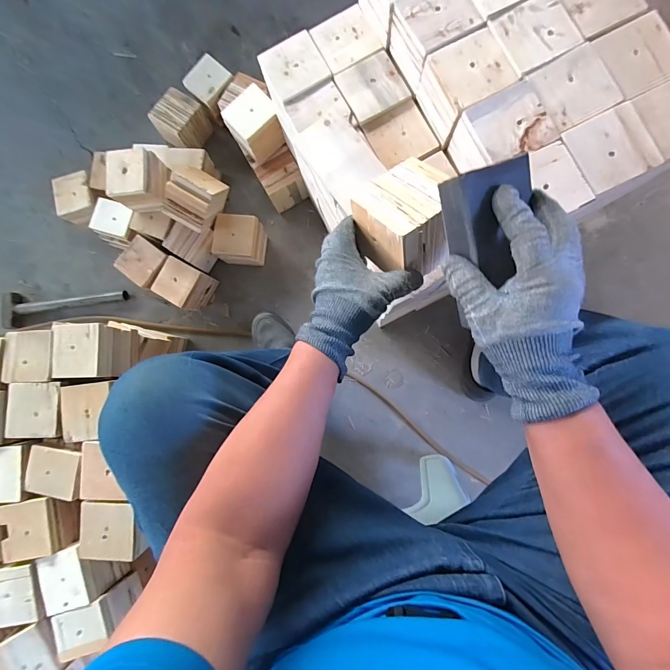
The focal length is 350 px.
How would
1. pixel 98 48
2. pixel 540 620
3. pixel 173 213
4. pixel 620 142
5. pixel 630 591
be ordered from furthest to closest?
pixel 98 48 > pixel 173 213 > pixel 620 142 > pixel 540 620 > pixel 630 591

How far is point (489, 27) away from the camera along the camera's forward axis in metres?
0.473

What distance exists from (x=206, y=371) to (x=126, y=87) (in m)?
1.050

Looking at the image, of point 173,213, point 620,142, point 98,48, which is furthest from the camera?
point 98,48

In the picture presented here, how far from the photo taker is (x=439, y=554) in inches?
13.72

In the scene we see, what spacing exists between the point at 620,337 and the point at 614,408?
13.4cm

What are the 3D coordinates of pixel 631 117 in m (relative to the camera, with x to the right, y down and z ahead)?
(0.370, -0.271, 0.441)

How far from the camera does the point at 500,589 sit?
30.8 cm

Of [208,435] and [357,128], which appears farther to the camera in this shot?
[357,128]

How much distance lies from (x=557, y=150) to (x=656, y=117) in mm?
125

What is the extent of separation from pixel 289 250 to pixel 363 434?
47.7 centimetres

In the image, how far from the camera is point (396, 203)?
1.243ft

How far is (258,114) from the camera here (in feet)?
2.363

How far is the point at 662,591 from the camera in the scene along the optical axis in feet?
0.791

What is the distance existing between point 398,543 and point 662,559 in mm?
206

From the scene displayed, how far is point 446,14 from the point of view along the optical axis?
481mm

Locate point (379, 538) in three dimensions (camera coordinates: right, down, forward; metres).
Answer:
(0.045, 0.207, 0.359)

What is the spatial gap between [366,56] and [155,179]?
19.10 inches

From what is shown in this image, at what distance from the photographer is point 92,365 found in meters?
0.591

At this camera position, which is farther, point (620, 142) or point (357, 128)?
point (357, 128)

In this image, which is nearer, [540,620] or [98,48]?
[540,620]

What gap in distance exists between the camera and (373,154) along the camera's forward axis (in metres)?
0.538

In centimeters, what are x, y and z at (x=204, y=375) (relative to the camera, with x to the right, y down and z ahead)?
(-13.9, 4.3, 37.5)
